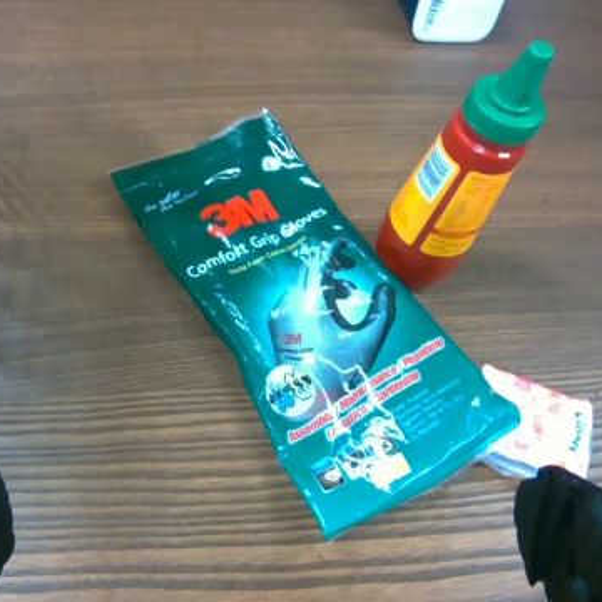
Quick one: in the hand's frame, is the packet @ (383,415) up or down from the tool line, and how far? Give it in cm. down: 12.7 centimetres
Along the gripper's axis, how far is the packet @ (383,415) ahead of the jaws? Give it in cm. 18.5 centimetres
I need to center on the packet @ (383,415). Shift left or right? right
